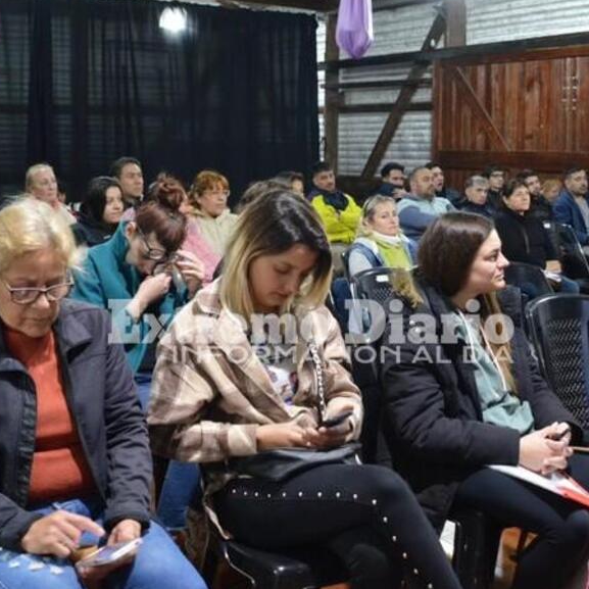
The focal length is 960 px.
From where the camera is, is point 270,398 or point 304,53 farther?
point 304,53

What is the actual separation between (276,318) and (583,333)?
4.11 feet

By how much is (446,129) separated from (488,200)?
7.18ft

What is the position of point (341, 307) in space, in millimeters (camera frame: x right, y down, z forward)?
(203, 58, 4131)

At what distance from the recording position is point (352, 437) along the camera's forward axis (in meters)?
2.07

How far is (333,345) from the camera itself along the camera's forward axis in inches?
86.2

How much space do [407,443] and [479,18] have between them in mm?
7652

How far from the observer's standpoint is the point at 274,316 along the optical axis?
83.2 inches

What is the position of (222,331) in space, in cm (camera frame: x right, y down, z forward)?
(-15, 8, 200)

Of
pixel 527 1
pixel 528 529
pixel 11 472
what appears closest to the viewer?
pixel 11 472

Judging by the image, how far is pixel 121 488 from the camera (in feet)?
6.05

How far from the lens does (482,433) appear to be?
2.21m

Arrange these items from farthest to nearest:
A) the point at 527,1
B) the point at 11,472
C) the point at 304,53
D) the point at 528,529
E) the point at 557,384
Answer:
1. the point at 304,53
2. the point at 527,1
3. the point at 557,384
4. the point at 528,529
5. the point at 11,472

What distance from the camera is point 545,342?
282cm

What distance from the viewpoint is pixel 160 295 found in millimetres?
2838

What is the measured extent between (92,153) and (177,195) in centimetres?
634

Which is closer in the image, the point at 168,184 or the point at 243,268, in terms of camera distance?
the point at 243,268

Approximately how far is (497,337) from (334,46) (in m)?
8.66

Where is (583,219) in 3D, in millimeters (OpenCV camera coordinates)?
(2205, -568, 7289)

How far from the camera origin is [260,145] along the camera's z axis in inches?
397

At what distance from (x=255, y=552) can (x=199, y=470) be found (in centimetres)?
34

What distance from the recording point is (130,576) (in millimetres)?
1699

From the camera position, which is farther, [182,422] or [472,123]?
[472,123]
